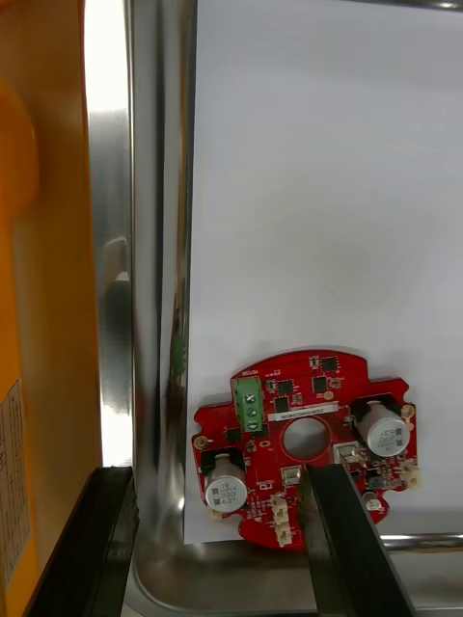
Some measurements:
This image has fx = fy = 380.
<question>Straight-line distance, the tray near column 153, row 241 to the surface at column 321, row 82? Report lengths in cm.</question>
<answer>7cm</answer>
<question>How far does the surface at column 416, row 571 sit from the board near column 305, row 439? Report lengths in cm.</question>
<answer>9cm</answer>
<question>distance from camera to the board near column 305, row 439? Report lengths in cm.</question>
<answer>15cm</answer>
